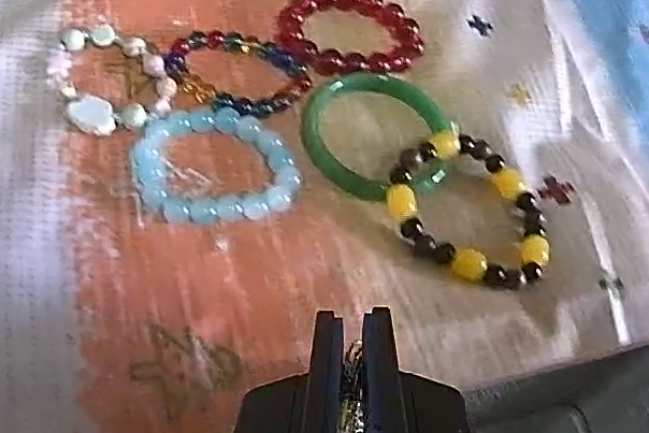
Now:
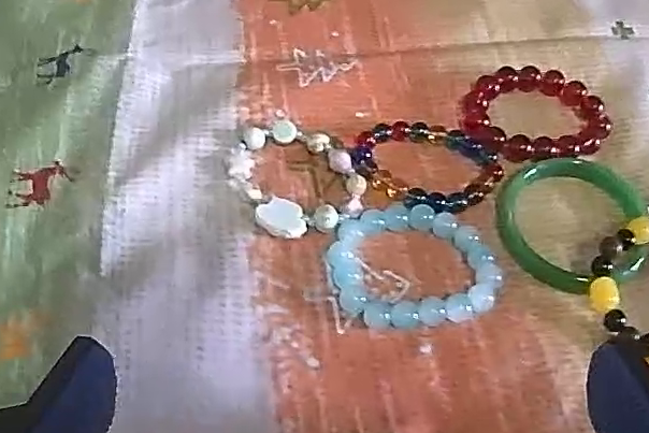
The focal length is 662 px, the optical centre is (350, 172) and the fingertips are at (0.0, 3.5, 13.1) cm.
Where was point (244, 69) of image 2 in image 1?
out of view
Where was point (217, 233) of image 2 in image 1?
[32, 129]
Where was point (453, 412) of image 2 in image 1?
[247, 306]
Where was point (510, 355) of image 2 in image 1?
[305, 255]
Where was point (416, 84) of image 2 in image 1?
out of view
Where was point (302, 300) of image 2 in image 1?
[107, 194]
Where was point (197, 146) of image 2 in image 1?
[20, 47]
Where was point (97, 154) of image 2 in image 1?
out of view
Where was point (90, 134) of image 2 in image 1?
out of view
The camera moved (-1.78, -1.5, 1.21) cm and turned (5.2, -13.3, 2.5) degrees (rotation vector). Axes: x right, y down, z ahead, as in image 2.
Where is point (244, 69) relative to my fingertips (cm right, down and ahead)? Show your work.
Same point in image 1: out of view, so can't triangulate
Depth ≈ 35.1 cm
Right of the camera ≈ -5.7 cm
Down from the camera ≈ -5.6 cm
From the fingertips = (right, down, depth) − fingertips = (-5.7, -5.6, 35.1) − (0.0, 3.5, 13.1) = (-5.7, -9.1, 22.0) cm
Between the fingers? no
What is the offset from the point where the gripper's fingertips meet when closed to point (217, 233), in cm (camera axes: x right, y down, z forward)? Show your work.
Same point in image 1: (32, 129)
Lens distortion: too large to triangulate
Depth ≈ 27.9 cm
Right of the camera = (x − centre x) × depth / focal length = (217 − 350) × 27.9 / 662 = -5.6 cm
Down from the camera = (y − centre y) × depth / focal length = (233 − 172) × 27.9 / 662 = 2.6 cm
From the fingertips = (right, down, depth) − fingertips = (-5.6, 2.6, 27.9) − (0.0, 3.5, 13.1) = (-5.6, -0.9, 14.8) cm
Between the fingers? no
